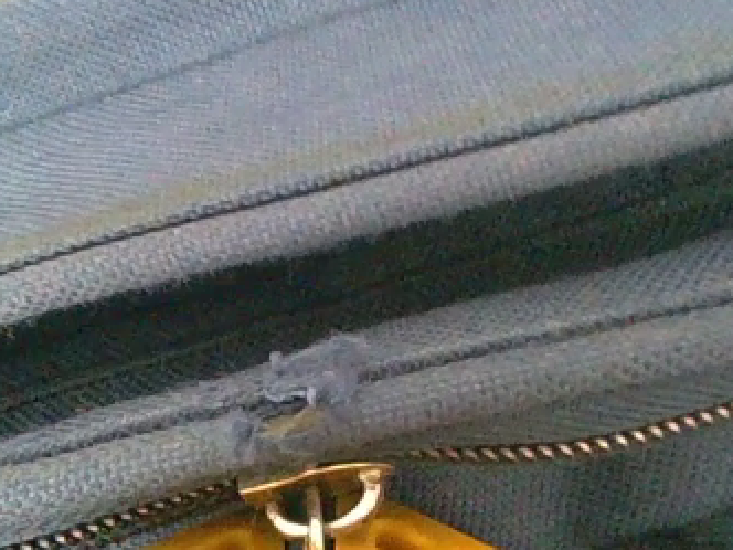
the surface at <124, 32> range from camera (inches) = 3.8
the surface at <716, 113> / the surface at <592, 460> distance (inches) = 1.4
the surface at <683, 294> range from camera (inches) = 3.1
camera depth of the surface at <705, 173> (inches) = 3.2
Euclidean the surface at <124, 32>–the surface at <705, 173> (inches) = 2.5
depth of the surface at <486, 422> (inches) = 3.1
